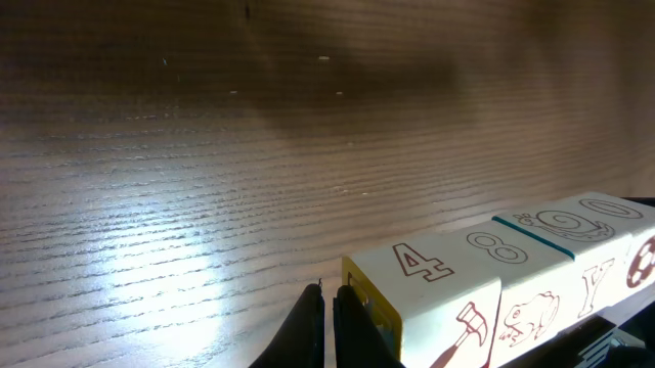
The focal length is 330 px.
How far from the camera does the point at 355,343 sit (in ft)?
0.20

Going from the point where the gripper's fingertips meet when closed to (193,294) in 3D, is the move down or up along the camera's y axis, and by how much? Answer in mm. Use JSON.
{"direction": "down", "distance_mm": 18}

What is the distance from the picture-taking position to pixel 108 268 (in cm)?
13.4

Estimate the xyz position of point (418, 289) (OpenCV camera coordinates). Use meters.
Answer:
(0.023, 0.028, 0.087)

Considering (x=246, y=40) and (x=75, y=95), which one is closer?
(x=75, y=95)

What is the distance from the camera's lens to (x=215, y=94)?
134 millimetres

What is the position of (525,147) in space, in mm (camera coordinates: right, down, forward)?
(152, -29, 257)

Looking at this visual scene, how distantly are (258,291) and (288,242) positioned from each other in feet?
0.10

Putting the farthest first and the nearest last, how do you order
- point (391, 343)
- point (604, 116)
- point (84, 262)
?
point (604, 116)
point (84, 262)
point (391, 343)

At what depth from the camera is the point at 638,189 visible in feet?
1.34

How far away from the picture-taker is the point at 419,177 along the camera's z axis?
208 mm

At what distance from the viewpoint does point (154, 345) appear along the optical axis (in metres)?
0.15

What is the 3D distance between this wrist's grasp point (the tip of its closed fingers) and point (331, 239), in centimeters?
9.3

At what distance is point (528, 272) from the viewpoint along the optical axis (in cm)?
9.9

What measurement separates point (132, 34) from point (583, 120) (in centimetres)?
34.0

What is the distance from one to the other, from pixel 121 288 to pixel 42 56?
0.09m

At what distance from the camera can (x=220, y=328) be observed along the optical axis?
0.17m

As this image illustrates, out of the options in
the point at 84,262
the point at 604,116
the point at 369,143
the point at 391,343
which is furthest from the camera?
the point at 604,116

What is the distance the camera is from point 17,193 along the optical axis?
112mm

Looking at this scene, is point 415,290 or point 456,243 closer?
point 415,290

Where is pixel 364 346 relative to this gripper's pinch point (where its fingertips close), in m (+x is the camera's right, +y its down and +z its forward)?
(0.007, -0.004, -0.034)

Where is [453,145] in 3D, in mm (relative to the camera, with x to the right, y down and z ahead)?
(80, -25, 215)

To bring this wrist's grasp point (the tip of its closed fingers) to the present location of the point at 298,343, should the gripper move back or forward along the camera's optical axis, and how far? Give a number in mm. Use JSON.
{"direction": "back", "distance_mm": 33}

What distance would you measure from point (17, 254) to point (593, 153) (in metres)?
0.42

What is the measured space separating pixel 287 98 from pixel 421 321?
0.11 metres

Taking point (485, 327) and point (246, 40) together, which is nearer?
point (485, 327)

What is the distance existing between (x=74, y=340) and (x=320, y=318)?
0.405ft
